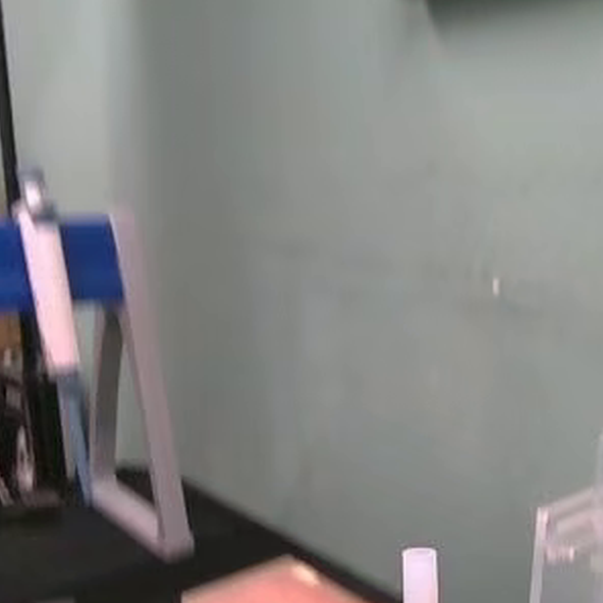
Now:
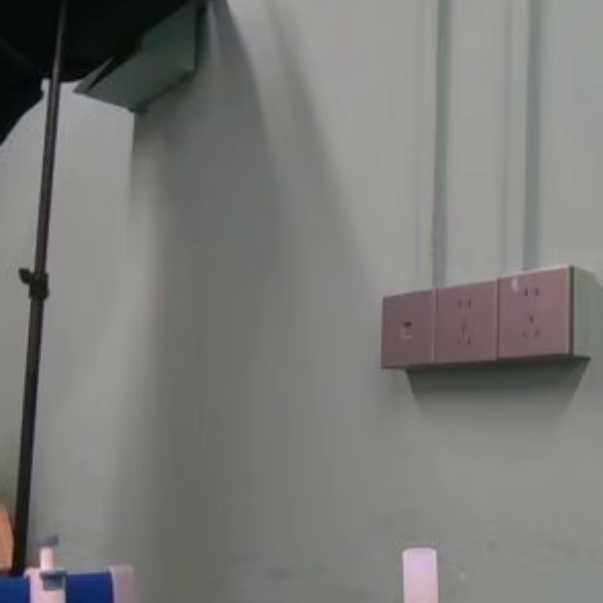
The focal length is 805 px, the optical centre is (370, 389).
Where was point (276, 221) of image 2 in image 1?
out of view
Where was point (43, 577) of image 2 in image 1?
[33, 215]
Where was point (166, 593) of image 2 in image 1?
[178, 286]
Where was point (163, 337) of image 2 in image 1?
[143, 0]
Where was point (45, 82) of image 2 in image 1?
out of view
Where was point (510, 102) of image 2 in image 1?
out of view
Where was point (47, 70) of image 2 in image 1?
out of view
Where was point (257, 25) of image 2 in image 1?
out of view
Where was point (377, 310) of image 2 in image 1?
out of view
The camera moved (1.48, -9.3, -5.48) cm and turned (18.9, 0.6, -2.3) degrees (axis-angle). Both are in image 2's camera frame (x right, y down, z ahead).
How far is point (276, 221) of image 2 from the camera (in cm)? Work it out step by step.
Same point in image 1: out of view, so can't triangulate
Depth by eye ≈ 118.2 cm
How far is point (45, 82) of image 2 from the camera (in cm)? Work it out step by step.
Same point in image 1: out of view, so can't triangulate
Depth by eye ≈ 119.7 cm
